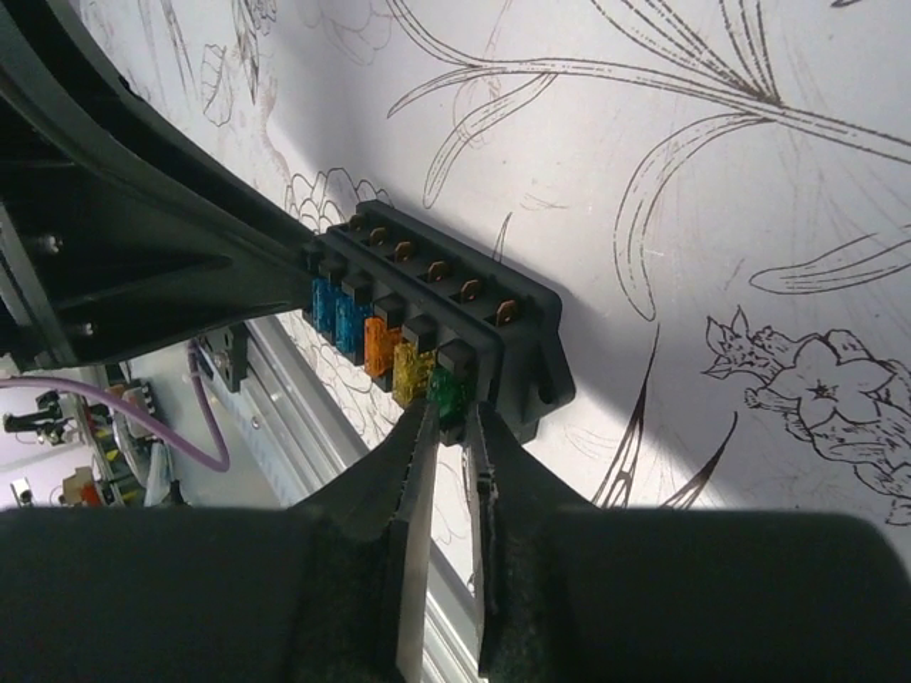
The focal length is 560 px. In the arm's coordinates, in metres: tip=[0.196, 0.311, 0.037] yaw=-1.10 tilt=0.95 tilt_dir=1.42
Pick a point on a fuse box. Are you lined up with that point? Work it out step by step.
Fuse box: pixel (427, 306)
Going straight down, the gripper lands at: (447, 408)
Offset right in the image ≈ -0.015 m
Offset up in the image ≈ 0.023 m
Image right, in the arm's axes = (cos(yaw), sin(yaw)) = (cos(-1.10), sin(-1.10)) = (0.454, -0.891)
Image up, in the arm's axes = (-sin(yaw), cos(yaw)) = (0.891, 0.454)
Move = offset right × image right + offset up × image up = -0.015 × (0.454, -0.891) + 0.023 × (0.891, 0.454) = (0.014, 0.024) m
Target = tip + move = (0.196, 0.311) + (0.014, 0.024) = (0.210, 0.335) m
Distance to move = √(0.014² + 0.024²) = 0.028 m
Lined up (within 0.02 m)? 0.028 ≥ 0.02, so no
